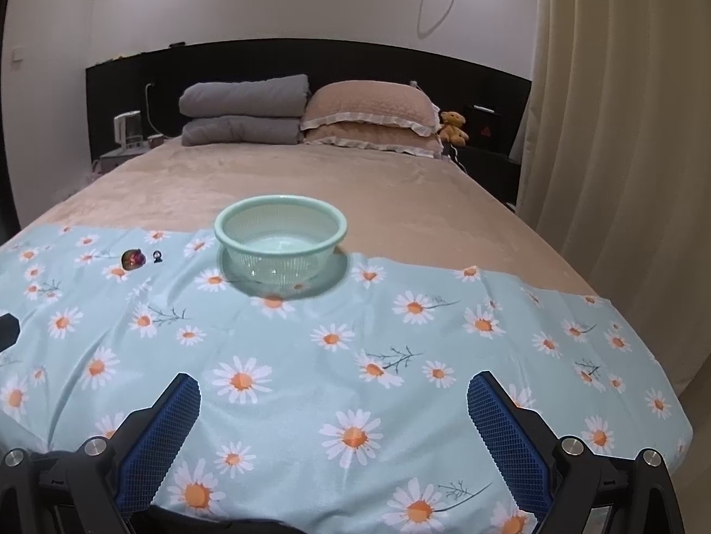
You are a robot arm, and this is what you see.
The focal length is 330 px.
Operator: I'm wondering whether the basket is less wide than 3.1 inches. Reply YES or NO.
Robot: NO
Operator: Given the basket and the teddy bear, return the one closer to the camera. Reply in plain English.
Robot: The basket.
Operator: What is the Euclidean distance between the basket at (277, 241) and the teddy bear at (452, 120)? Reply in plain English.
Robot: 63.5 inches
